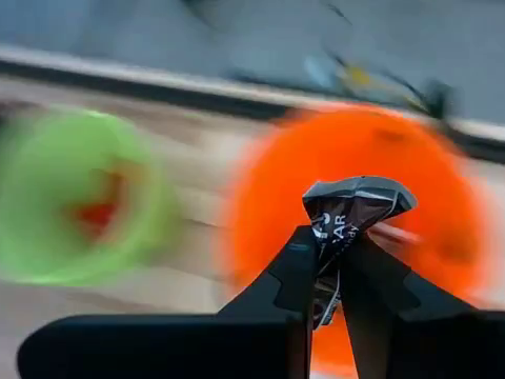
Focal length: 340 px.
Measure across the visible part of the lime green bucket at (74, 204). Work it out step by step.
True size: about 15.0 cm
Edges: (73, 111), (73, 284)
Apparent size = 284 - 111 = 173 px
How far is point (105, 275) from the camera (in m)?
0.285
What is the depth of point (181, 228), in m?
0.378
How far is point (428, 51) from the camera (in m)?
1.355
